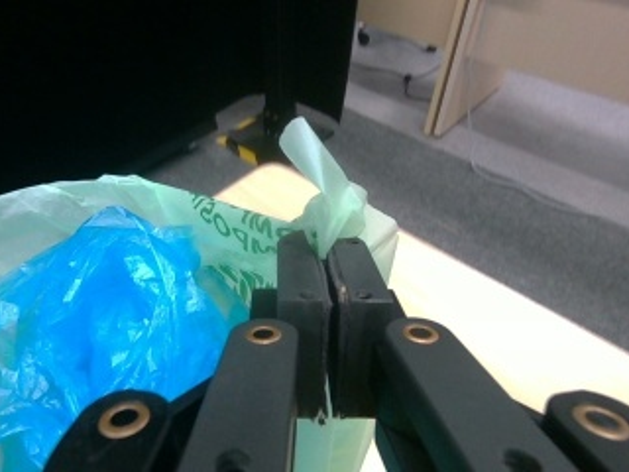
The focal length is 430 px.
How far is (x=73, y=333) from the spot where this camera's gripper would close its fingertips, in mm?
80

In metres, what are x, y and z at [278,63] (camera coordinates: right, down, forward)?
(-0.122, -0.566, 1.399)

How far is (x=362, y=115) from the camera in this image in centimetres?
178.5

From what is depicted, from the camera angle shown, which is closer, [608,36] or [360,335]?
[360,335]

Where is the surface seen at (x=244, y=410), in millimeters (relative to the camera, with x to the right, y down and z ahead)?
(-9, 22, 53)

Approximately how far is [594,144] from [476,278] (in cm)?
163.3

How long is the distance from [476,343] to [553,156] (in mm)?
1527

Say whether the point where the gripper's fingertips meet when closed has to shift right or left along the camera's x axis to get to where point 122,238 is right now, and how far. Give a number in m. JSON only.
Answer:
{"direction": "left", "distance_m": 0.069}

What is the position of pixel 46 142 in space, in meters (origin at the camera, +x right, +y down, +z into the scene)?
(-0.688, -0.240, 1.037)

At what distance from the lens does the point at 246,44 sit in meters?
1.391

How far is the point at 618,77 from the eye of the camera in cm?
128.0

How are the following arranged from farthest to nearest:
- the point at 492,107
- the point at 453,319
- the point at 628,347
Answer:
the point at 492,107 > the point at 628,347 > the point at 453,319

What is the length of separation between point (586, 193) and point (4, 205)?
5.596ft

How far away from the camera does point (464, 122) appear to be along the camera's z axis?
69.83 inches

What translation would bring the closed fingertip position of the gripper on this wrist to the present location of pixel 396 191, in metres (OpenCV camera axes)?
(0.270, -0.155, 1.346)

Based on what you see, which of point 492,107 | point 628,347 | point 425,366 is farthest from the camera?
point 492,107

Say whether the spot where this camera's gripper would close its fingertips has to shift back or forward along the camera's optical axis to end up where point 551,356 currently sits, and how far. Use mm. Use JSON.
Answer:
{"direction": "forward", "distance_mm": 255}

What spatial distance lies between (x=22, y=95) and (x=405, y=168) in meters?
1.179

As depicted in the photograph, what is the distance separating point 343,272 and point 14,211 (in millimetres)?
145

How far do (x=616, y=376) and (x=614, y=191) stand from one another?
4.657ft

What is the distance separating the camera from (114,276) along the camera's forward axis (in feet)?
0.464

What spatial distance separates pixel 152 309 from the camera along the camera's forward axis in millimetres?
136

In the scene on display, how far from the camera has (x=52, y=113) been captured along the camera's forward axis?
1011mm

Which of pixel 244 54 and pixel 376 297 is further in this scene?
pixel 244 54

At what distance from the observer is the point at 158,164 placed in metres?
1.480

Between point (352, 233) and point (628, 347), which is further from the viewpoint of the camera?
point (628, 347)

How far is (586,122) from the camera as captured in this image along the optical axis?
1.826 metres
